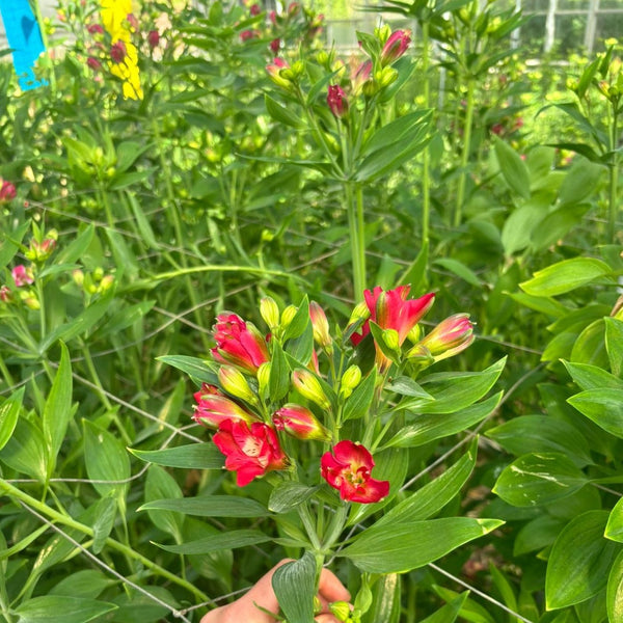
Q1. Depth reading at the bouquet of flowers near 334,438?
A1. 0.664 meters

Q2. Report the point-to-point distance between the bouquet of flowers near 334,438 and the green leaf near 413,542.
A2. 0.081 meters

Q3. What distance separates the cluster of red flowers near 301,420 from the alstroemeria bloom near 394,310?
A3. 0.090 meters

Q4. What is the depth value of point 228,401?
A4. 0.655 meters

